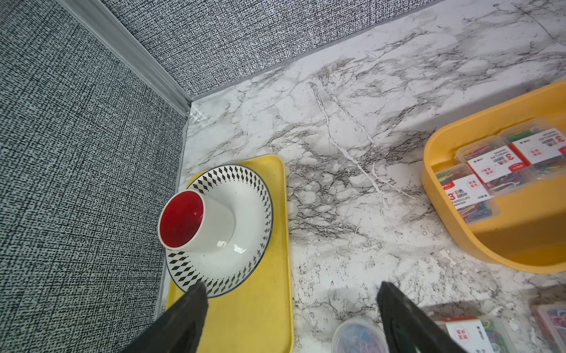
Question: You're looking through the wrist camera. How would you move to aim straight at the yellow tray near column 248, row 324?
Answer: left: 58 millimeters; down: 212 millimeters

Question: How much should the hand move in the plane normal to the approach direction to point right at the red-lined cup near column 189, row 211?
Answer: left: 161 millimeters; down: 99 millimeters

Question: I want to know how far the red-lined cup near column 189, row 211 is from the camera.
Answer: 320 millimeters

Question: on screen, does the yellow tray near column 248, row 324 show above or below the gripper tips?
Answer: below

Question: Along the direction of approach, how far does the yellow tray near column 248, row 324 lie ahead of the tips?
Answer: 102 millimeters

